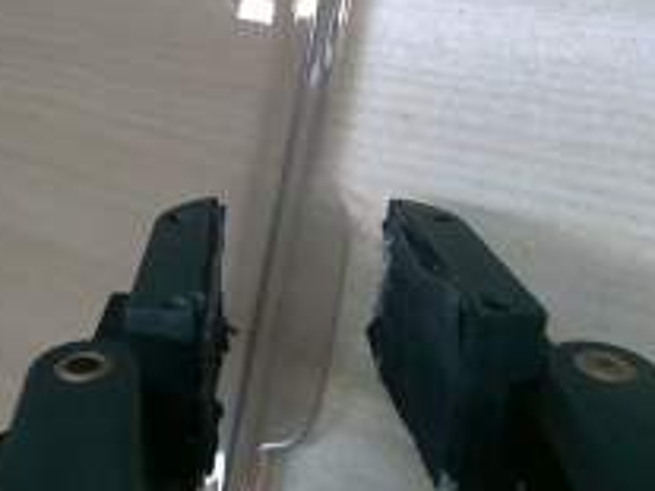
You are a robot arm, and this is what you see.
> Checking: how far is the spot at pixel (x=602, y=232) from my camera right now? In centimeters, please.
Roughly 10.6 centimeters.
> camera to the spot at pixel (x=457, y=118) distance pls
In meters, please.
It's 0.116 meters away.
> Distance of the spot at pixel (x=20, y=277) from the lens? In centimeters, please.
The depth is 13.9 centimeters.
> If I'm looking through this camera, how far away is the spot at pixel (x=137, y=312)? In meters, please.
It's roughly 0.066 meters from the lens.
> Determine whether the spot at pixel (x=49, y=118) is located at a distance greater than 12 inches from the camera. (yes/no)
no
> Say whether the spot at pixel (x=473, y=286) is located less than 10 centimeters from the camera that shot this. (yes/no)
yes
